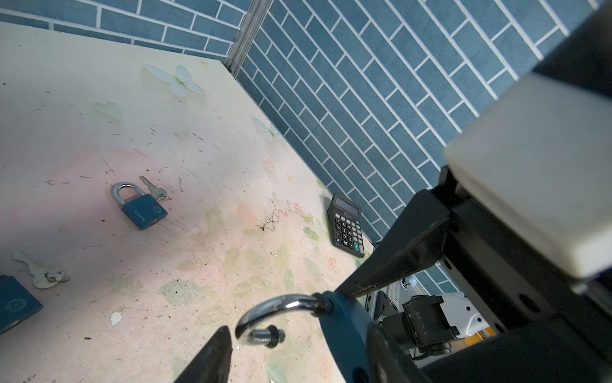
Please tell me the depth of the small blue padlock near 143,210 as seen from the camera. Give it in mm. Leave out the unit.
275
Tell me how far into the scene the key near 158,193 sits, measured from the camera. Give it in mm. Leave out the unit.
312
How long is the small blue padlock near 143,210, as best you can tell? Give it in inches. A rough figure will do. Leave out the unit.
3
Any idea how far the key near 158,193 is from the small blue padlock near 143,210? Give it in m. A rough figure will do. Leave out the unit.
0.04
